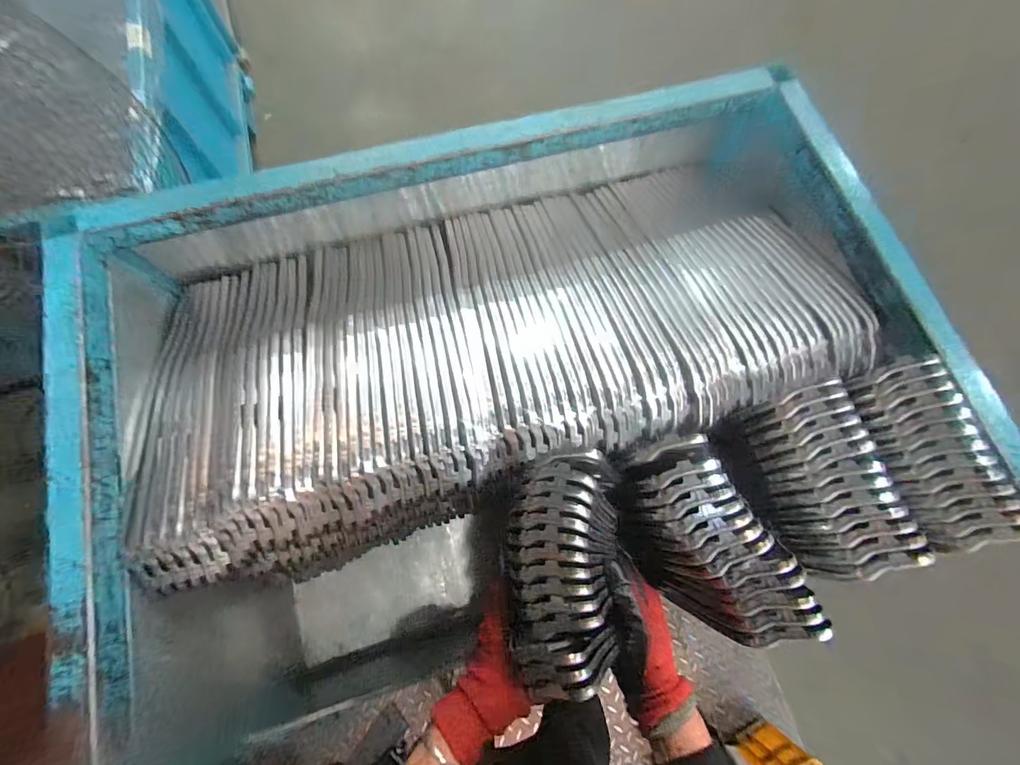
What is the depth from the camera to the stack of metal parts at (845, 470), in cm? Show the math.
Edge pixels: (778, 399), (876, 579)
Actual size across the line of sight ~ 21.7 cm
Apparent size = sqrt((876 - 778)**2 + (579 - 399)**2) = 205 px
Focal length ~ 430 px
Depth = focal length * actual size / apparent size = 430 * 21.7 / 205 = 45.5 cm
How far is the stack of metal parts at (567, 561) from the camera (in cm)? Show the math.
Edge pixels: (558, 455), (561, 700)
Actual size across the line of sight ~ 23.2 cm
Apparent size = sqrt((561 - 558)**2 + (700 - 455)**2) = 245 px
Depth = focal length * actual size / apparent size = 430 * 23.2 / 245 = 40.7 cm
